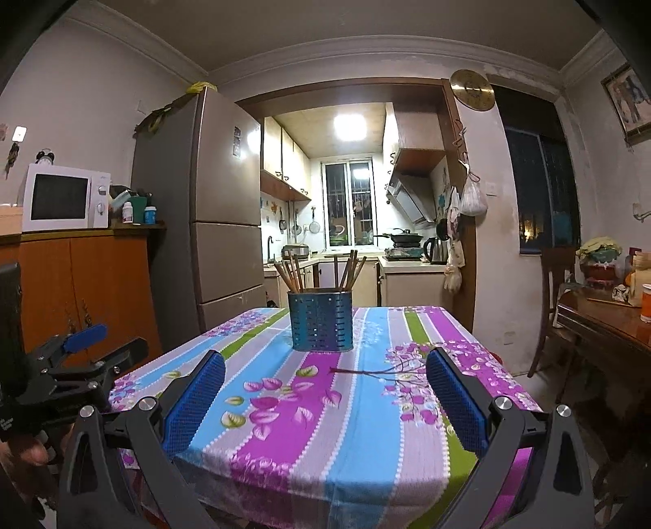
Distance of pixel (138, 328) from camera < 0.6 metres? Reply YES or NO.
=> NO
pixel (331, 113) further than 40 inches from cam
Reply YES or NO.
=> YES
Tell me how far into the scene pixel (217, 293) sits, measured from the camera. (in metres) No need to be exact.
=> It's 1.07 metres away.
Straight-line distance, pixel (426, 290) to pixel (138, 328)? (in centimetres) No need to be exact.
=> 175 centimetres
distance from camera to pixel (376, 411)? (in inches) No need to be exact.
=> It's about 13 inches away.
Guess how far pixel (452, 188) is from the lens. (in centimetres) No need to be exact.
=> The camera is 145 centimetres from pixel (452, 188).
